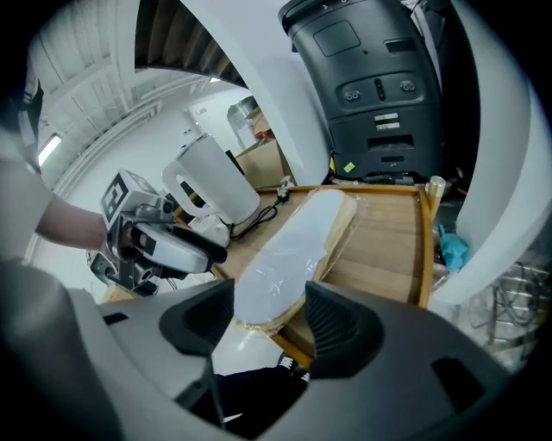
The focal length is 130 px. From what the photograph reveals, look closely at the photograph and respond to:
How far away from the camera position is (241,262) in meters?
0.266

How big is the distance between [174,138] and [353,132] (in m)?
2.788

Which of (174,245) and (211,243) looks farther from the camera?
(211,243)

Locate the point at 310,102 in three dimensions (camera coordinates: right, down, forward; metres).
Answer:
(0.221, -0.680, 0.589)

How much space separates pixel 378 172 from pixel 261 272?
0.663 metres

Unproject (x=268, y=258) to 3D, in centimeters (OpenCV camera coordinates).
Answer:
(-0.5, 5.8, 18.8)

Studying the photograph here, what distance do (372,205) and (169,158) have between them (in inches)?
110.77

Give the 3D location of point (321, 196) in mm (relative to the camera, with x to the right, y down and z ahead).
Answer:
(94, -44, 237)

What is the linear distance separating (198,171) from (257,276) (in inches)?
10.89

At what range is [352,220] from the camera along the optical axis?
191 millimetres

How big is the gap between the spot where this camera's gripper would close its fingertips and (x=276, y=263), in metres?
0.070

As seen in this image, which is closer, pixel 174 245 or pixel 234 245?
pixel 174 245

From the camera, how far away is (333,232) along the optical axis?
18.2 centimetres

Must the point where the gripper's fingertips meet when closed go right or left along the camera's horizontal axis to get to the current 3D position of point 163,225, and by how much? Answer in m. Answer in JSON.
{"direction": "left", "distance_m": 0.141}

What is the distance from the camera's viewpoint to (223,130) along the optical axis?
7.842 feet

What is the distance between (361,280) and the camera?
12.9 centimetres

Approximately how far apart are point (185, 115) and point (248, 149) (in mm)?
2221

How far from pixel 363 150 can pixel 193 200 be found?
2.467ft

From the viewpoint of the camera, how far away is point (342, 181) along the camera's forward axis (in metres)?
0.644

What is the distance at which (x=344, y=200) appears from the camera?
0.215 meters

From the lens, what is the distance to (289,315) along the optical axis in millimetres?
123

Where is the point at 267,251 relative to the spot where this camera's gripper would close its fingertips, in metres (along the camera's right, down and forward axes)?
(0.000, -0.003, 0.095)

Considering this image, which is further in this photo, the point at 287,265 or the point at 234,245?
the point at 234,245

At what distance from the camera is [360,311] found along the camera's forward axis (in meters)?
0.044

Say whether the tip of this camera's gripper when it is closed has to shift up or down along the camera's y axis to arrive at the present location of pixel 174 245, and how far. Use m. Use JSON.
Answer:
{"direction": "up", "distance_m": 0.029}

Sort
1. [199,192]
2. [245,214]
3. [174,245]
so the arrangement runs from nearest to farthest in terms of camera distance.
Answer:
[174,245] < [199,192] < [245,214]

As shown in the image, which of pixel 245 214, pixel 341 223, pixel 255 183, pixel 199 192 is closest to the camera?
pixel 341 223
